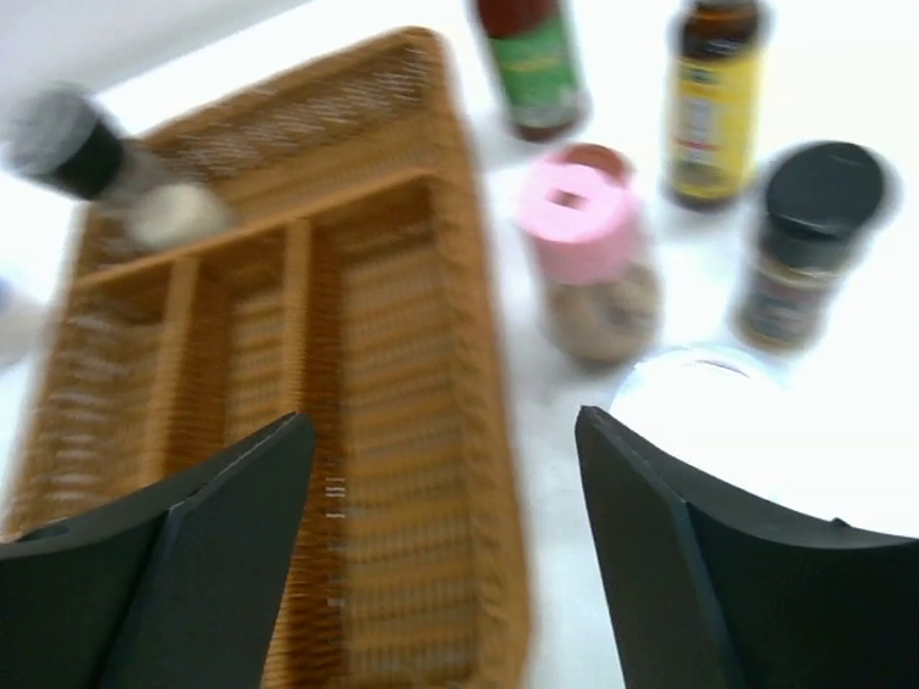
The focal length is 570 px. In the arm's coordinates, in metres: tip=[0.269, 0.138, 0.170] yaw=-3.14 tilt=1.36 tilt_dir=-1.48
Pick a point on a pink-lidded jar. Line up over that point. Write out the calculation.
Pink-lidded jar: pixel (579, 216)
Where the gripper would land: (565, 517)
Error right in the picture: about 0.037 m
Error up in the picture: about 0.090 m
Picture right, in the arm's axes = (cos(yaw), sin(yaw)) = (cos(-3.14), sin(-3.14)) = (-1.000, -0.002)
Picture up, in the arm's axes = (-sin(yaw), cos(yaw)) = (0.002, -1.000)
Move = error right * picture right + error up * picture up = 0.037 * (-1.000, -0.002) + 0.090 * (0.002, -1.000) = (-0.037, -0.090) m
New position = tip + move = (0.269, 0.138) + (-0.037, -0.090) = (0.232, 0.048) m
Distance to move = sqrt((-0.037)^2 + (-0.090)^2) = 0.097 m
Lined up already (within 0.02 m)? 0.097 >= 0.02, so no
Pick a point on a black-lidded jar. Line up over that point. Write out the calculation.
Black-lidded jar: pixel (824, 194)
Where the gripper would land: (565, 517)
Error right in the picture: about 0.117 m
Error up in the picture: about 0.078 m
Picture right, in the arm's axes = (cos(yaw), sin(yaw)) = (cos(-3.14), sin(-3.14)) = (-1.000, -0.002)
Picture up, in the arm's axes = (-sin(yaw), cos(yaw)) = (0.002, -1.000)
Move = error right * picture right + error up * picture up = 0.117 * (-1.000, -0.002) + 0.078 * (0.002, -1.000) = (-0.117, -0.078) m
New position = tip + move = (0.269, 0.138) + (-0.117, -0.078) = (0.152, 0.060) m
Distance to move = sqrt((-0.117)^2 + (-0.078)^2) = 0.141 m
Lined up already (within 0.02 m)? 0.141 >= 0.02, so no
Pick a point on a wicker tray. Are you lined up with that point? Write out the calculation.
Wicker tray: pixel (339, 309)
Where the gripper would land: (565, 517)
Error right in the picture: about -0.122 m
Error up in the picture: about 0.129 m
Picture right, in the arm's axes = (cos(yaw), sin(yaw)) = (cos(-3.14), sin(-3.14)) = (-1.000, -0.002)
Picture up, in the arm's axes = (-sin(yaw), cos(yaw)) = (0.002, -1.000)
Move = error right * picture right + error up * picture up = -0.122 * (-1.000, -0.002) + 0.129 * (0.002, -1.000) = (0.122, -0.129) m
New position = tip + move = (0.269, 0.138) + (0.122, -0.129) = (0.391, 0.009) m
Distance to move = sqrt(0.122^2 + (-0.129)^2) = 0.178 m
Lined up (within 0.02 m)? 0.178 >= 0.02, so no
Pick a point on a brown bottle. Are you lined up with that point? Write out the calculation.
Brown bottle: pixel (715, 75)
Where the gripper would land: (565, 517)
Error right in the picture: about 0.098 m
Error up in the picture: about 0.153 m
Picture right, in the arm's axes = (cos(yaw), sin(yaw)) = (cos(-3.14), sin(-3.14)) = (-1.000, -0.002)
Picture up, in the arm's axes = (-sin(yaw), cos(yaw)) = (0.002, -1.000)
Move = error right * picture right + error up * picture up = 0.098 * (-1.000, -0.002) + 0.153 * (0.002, -1.000) = (-0.098, -0.153) m
New position = tip + move = (0.269, 0.138) + (-0.098, -0.153) = (0.171, -0.015) m
Distance to move = sqrt((-0.098)^2 + (-0.153)^2) = 0.182 m
Lined up (within 0.02 m)? 0.182 >= 0.02, so no
